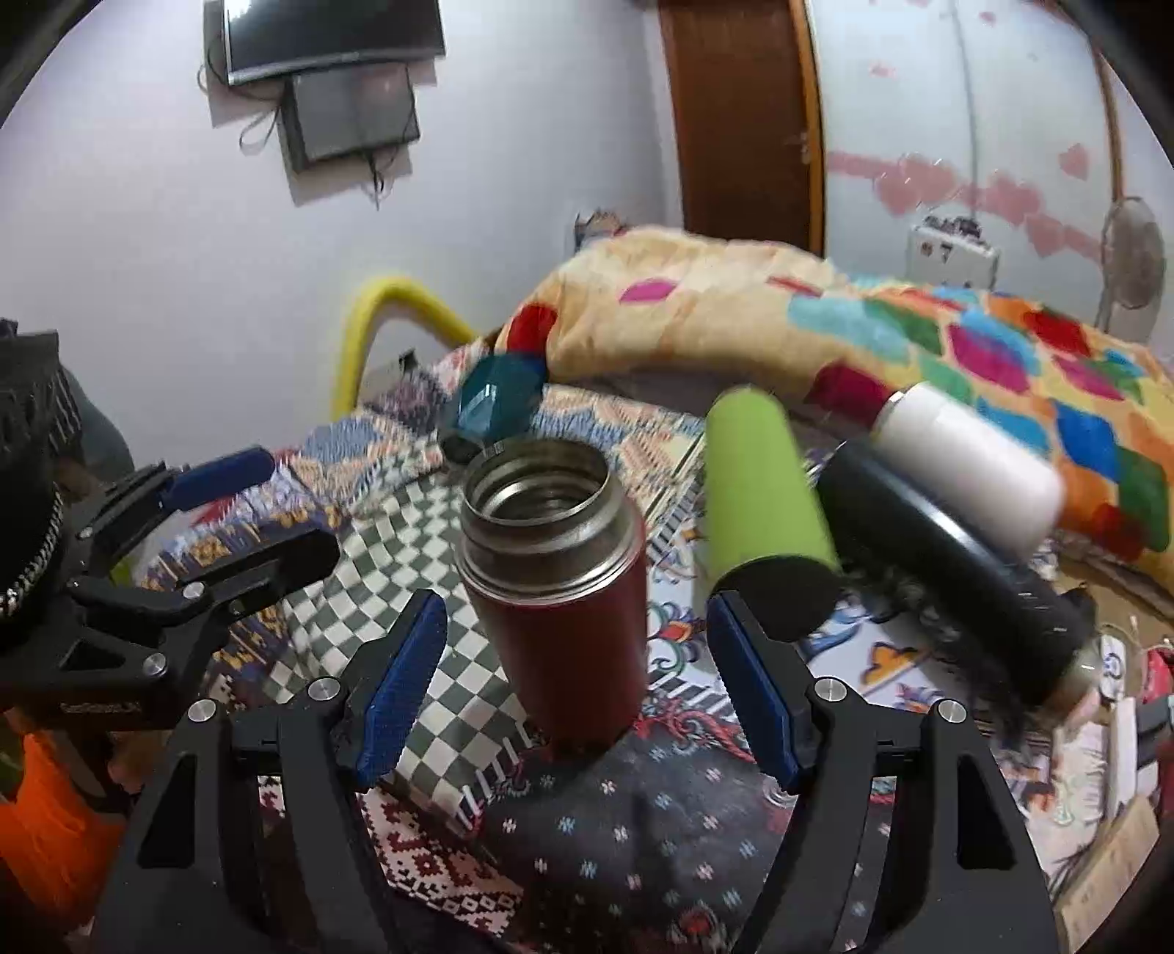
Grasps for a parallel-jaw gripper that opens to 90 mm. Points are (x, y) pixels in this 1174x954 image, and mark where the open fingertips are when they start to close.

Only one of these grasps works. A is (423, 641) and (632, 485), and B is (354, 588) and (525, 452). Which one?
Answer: A

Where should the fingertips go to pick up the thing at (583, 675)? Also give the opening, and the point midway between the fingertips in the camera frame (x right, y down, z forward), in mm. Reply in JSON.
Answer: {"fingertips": [[425, 586], [680, 533]], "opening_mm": 81, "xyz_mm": [-6, 22, 136]}

